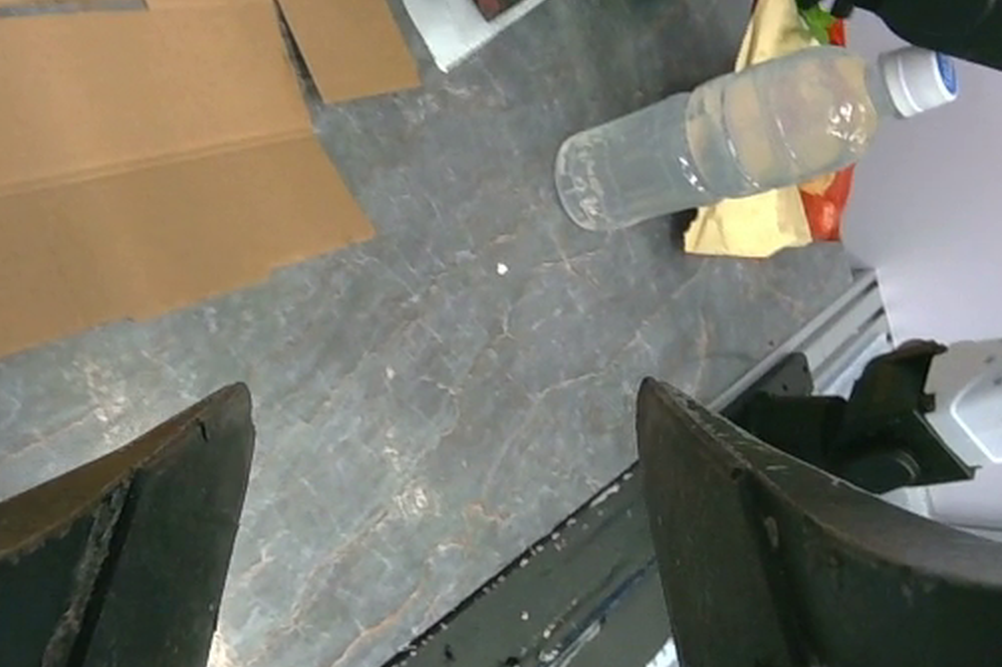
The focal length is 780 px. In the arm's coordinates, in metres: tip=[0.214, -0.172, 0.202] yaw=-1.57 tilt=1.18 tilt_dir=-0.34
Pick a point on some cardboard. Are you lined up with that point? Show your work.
Cardboard: at (48, 66)
Going straight down, the gripper lands at: (119, 423)
Gap right in the picture ≈ -0.038 m
Gap up in the picture ≈ 0.132 m
Picture right, in the arm's axes = (cos(yaw), sin(yaw)) = (cos(-1.57), sin(-1.57)) = (0.001, -1.000)
Picture up, in the arm's axes = (-sin(yaw), cos(yaw)) = (1.000, 0.001)
Move = gap right × picture right + gap up × picture up = -0.038 × (0.001, -1.000) + 0.132 × (1.000, 0.001) = (0.132, 0.038) m
Target = tip + move = (0.214, -0.172) + (0.132, 0.038) = (0.346, -0.134) m
Distance to move = √(0.132² + 0.038²) = 0.137 m
Lined up (within 0.02 m)? 0.137 ≥ 0.02, so no
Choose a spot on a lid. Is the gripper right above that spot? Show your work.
Lid: at (921, 76)
Going straight down, the gripper lands at: (119, 423)
Gap right in the picture ≈ 0.265 m
Gap up in the picture ≈ 0.149 m
Picture right, in the arm's axes = (cos(yaw), sin(yaw)) = (cos(-1.57), sin(-1.57)) = (0.001, -1.000)
Picture up, in the arm's axes = (-sin(yaw), cos(yaw)) = (1.000, 0.001)
Move = gap right × picture right + gap up × picture up = 0.265 × (0.001, -1.000) + 0.149 × (1.000, 0.001) = (0.149, -0.265) m
Target = tip + move = (0.214, -0.172) + (0.149, -0.265) = (0.363, -0.437) m
Distance to move = √(0.149² + (-0.265)²) = 0.304 m
Lined up (within 0.02 m)? 0.304 ≥ 0.02, so no
